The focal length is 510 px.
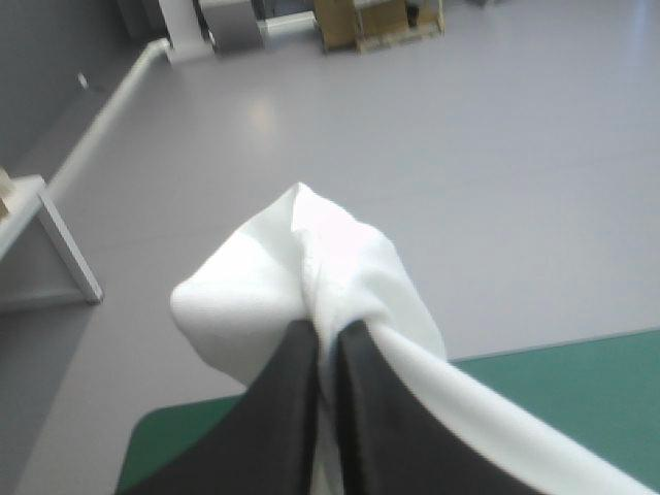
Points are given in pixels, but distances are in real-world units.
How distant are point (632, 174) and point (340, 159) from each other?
1365 millimetres

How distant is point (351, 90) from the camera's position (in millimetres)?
3698

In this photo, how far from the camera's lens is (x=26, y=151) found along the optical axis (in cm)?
341.9

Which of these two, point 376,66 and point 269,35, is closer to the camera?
point 376,66

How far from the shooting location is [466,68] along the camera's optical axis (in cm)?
363.8

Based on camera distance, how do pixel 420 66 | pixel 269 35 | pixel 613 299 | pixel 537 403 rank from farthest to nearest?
pixel 269 35, pixel 420 66, pixel 613 299, pixel 537 403

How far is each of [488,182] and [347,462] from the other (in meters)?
2.354

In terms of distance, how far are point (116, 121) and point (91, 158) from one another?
0.677 meters

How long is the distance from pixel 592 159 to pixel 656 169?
0.821 ft

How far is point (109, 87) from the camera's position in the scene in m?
4.772

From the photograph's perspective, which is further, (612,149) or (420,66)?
(420,66)

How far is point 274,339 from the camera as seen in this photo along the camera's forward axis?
12.8cm

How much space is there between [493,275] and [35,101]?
3.381 meters

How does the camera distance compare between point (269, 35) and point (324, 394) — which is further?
point (269, 35)

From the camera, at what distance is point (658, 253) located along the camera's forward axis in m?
1.759

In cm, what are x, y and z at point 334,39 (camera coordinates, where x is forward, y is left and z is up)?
(470.7, -7.7, 168.2)

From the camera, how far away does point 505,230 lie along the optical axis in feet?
6.547

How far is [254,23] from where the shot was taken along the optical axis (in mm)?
5105

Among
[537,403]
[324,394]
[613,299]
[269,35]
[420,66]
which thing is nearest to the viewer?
[324,394]

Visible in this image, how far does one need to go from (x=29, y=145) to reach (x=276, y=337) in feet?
12.902

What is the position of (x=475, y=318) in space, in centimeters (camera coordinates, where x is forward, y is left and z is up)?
(164.8, -48.2, -31.0)

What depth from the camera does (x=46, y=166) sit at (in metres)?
3.323

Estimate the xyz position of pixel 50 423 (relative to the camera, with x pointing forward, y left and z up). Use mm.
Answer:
(1701, 912, -666)
